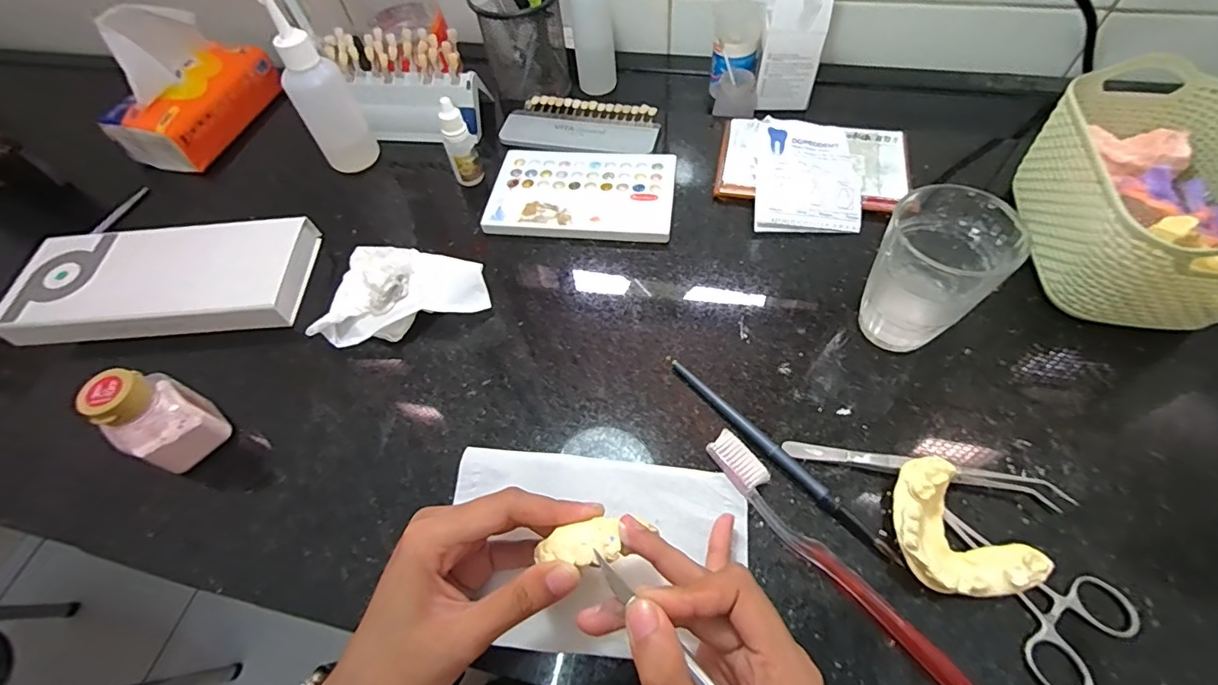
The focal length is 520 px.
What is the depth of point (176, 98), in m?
0.562
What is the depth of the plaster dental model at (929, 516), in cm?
27.0
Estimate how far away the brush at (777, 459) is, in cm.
31.4
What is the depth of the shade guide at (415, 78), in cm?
48.5
